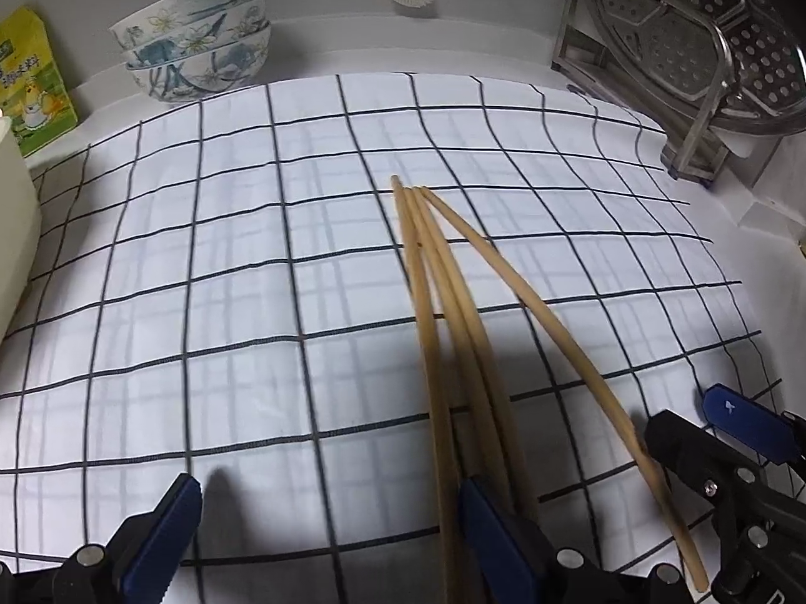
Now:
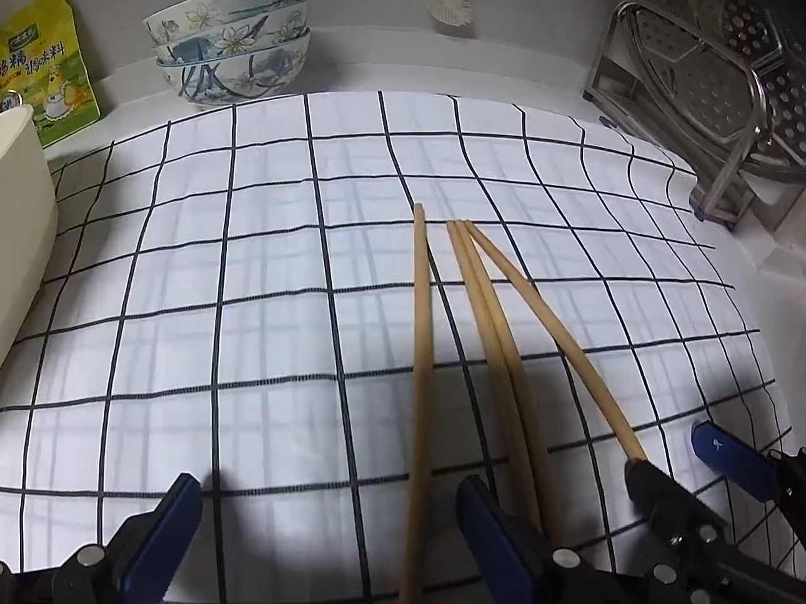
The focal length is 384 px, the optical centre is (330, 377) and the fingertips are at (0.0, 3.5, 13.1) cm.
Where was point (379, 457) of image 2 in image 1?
[339, 410]
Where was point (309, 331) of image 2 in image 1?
[270, 298]
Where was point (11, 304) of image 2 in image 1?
out of view
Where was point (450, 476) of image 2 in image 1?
[410, 426]
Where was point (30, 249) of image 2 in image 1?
[13, 252]
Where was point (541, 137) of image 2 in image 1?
[500, 105]
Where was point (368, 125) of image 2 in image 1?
[328, 107]
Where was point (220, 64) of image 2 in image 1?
[185, 62]
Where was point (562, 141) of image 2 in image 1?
[521, 107]
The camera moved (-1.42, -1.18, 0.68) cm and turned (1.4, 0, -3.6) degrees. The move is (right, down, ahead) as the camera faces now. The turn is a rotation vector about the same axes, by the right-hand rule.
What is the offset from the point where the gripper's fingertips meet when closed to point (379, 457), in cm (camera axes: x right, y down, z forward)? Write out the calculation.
Same point in image 1: (339, 410)
Lens distortion: small
Without the rotation = (339, 410) rotated by (-1.4, 0, 3.6) degrees = (337, 420)
Shift in x = 337 - 379 = -42 px
Pixels from centre = 337 - 330 = 7 px
Depth = (focal length · move right - pixels from centre · move ahead) / shift = (384 · (-1.42) - 7 · 0.68) / (-42) = (-545.28 - 4.76) / (-42) = -550.04 / (-42) = 13.1 cm
Right of the camera = (x - centre x) · depth / focal length = (379 - 330) · 13.1 / 384 = 1.7 cm
Down from the camera = (y - centre y) · depth / focal length = (457 - 377) · 13.1 / 384 = 2.7 cm
From the fingertips = (right, down, depth) - fingertips = (1.7, 2.7, 13.1) - (0.0, 3.5, 13.1) = (1.7, -0.8, 0.0) cm
Would closing now pinch that exact spot? yes
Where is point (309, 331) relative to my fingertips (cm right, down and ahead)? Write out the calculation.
Same point in image 1: (270, 298)
Lens distortion: small
Without the rotation = (270, 298) rotated by (-1.4, 0, 3.6) degrees = (275, 304)
Shift in x = 275 - 309 = -34 px
Pixels from centre = 275 - 330 = -55 px
Depth = (focal length · move right - pixels from centre · move ahead) / shift = (384 · (-1.42) - (-55) · 0.68) / (-34) = (-545.28 - (-37.4)) / (-34) = -507.88 / (-34) = 14.9 cm
Right of the camera = (x - centre x) · depth / focal length = (309 - 330) · 14.9 / 384 = -0.8 cm
Down from the camera = (y - centre y) · depth / focal length = (331 - 377) · 14.9 / 384 = -1.8 cm
From the fingertips = (right, down, depth) - fingertips = (-0.8, -1.8, 14.9) - (0.0, 3.5, 13.1) = (-0.8, -5.3, 1.8) cm
Would closing now pinch that exact spot? no
